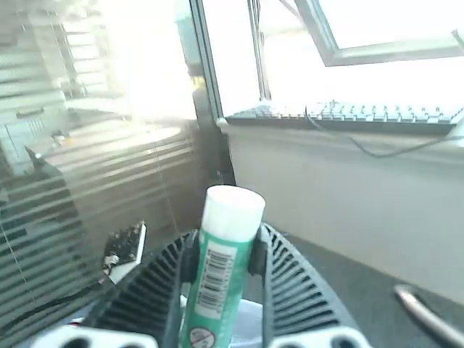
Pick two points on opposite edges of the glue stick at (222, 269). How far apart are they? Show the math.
Actual size ≈ 1.8 cm
Edge pixels: (198, 265), (245, 274)
Size in pixels = √((245 − 198)² + (274 − 265)²) = 48 px
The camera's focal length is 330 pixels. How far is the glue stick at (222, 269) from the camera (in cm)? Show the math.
Distance = focal length × actual size ÷ size in pixels = 330 × 1.8 ÷ 48 = 12.4 cm
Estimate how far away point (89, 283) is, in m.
0.694
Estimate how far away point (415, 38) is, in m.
0.761
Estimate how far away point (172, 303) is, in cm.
8.9
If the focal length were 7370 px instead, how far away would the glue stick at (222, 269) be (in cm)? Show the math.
Distance = focal length × actual size ÷ size in pixels = 7370 × 1.8 ÷ 48 = 276.4 cm
